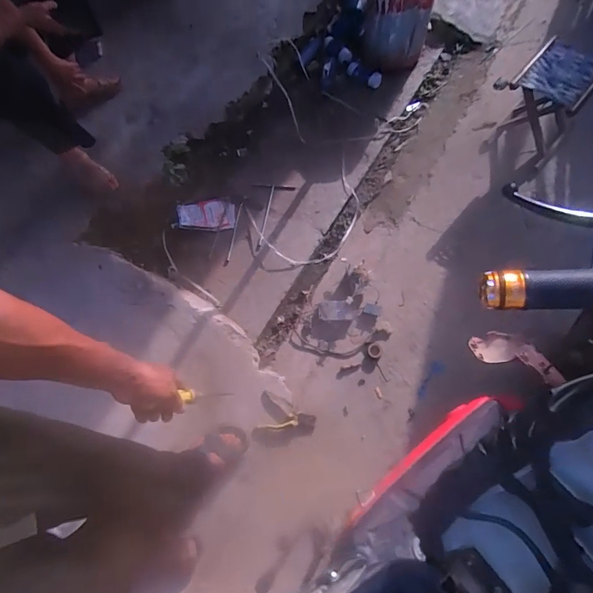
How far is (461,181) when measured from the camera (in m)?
1.62

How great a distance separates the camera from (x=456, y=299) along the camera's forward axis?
1.42 meters

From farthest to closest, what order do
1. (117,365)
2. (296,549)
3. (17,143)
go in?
1. (17,143)
2. (296,549)
3. (117,365)

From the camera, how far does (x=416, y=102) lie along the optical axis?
1.91 m

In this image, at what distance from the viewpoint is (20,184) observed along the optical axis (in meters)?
1.37

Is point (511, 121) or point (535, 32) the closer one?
point (511, 121)

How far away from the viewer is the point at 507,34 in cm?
195.9

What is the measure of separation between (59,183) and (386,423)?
4.488ft

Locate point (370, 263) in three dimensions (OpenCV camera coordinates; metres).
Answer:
(0.281, -0.125, 1.539)

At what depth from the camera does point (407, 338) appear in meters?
1.40

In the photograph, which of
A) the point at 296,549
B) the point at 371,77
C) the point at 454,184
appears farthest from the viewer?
the point at 371,77

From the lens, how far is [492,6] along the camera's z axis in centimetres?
195.3

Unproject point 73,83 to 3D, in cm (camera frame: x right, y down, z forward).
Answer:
(-84.8, -81.3, 154.6)

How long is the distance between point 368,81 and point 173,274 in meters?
1.25

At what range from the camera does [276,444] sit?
4.428 ft

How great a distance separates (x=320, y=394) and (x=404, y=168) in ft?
3.26

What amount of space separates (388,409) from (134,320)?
91.0cm

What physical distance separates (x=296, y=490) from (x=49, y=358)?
984 mm

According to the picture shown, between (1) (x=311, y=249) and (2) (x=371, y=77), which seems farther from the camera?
(2) (x=371, y=77)

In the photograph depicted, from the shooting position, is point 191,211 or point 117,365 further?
point 191,211

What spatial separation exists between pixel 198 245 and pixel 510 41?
71.33 inches

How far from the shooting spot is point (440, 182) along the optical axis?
1.66 metres

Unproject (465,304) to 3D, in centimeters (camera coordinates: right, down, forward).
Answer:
(57.9, 2.5, 139.4)
